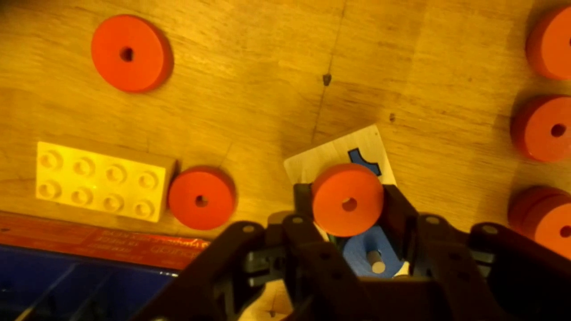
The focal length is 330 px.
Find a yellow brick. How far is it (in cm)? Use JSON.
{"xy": [96, 176], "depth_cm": 16.8}
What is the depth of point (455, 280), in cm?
8.6
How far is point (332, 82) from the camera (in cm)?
17.6
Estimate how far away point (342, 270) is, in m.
0.091
